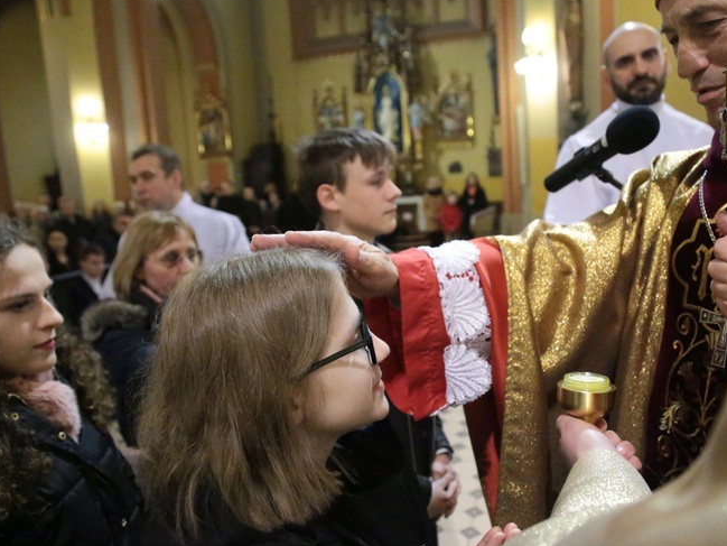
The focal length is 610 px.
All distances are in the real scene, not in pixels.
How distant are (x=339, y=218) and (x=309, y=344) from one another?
4.11 ft

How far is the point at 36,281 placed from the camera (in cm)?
150

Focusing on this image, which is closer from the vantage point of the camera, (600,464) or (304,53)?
(600,464)

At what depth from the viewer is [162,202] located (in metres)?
3.94

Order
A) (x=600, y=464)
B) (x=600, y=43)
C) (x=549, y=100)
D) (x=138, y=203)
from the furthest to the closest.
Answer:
(x=549, y=100) > (x=600, y=43) > (x=138, y=203) > (x=600, y=464)

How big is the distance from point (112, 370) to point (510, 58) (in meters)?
8.79

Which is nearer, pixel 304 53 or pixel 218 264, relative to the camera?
pixel 218 264

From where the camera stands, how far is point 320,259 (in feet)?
3.73

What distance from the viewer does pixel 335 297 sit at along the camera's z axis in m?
1.10

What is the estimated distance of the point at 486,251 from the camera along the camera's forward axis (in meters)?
1.46

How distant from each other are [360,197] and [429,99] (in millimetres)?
12409

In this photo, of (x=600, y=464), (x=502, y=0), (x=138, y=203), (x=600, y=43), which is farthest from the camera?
(x=502, y=0)

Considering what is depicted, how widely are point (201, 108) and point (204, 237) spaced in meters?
10.5

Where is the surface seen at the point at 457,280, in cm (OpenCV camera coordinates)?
(22, 2, 141)

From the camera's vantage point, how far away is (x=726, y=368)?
50.0 inches

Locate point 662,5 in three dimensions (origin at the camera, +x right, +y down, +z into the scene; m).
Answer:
(0.63, -0.57, 1.29)

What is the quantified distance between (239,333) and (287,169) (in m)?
14.0

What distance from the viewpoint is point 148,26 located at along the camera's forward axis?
29.5 feet

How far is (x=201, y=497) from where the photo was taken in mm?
1007

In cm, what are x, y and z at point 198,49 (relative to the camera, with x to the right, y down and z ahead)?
(-362, -490, 1344)

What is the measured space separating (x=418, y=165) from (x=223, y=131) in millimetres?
4432

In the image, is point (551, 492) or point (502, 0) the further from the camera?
point (502, 0)

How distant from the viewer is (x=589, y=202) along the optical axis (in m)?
3.17
